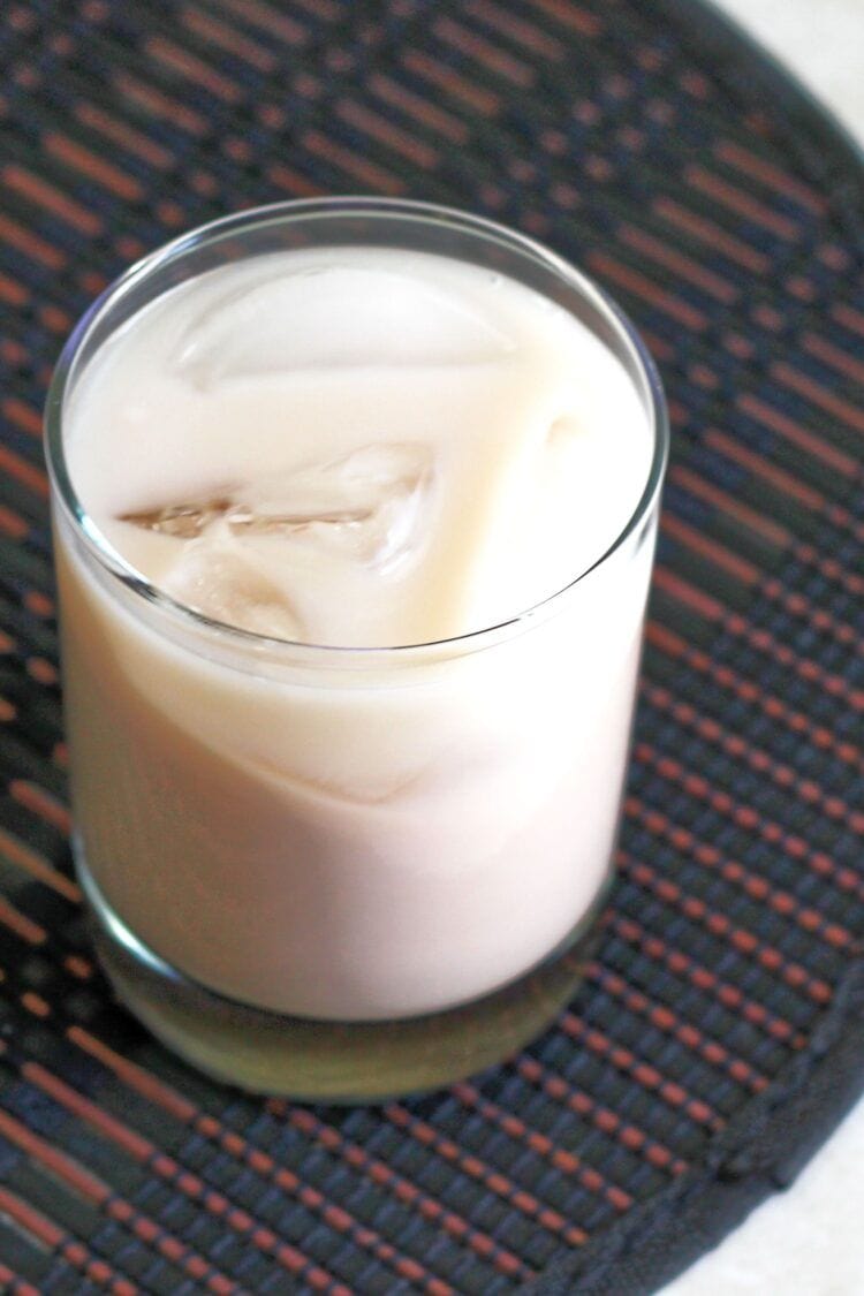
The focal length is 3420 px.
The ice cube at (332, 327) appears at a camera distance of 465mm.
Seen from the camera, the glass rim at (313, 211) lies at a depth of 479mm.
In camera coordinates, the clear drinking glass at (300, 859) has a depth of 446mm.
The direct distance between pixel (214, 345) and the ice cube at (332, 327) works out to 17mm.
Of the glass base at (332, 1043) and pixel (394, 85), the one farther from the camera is pixel (394, 85).
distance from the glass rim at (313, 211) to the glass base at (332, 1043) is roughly 117mm
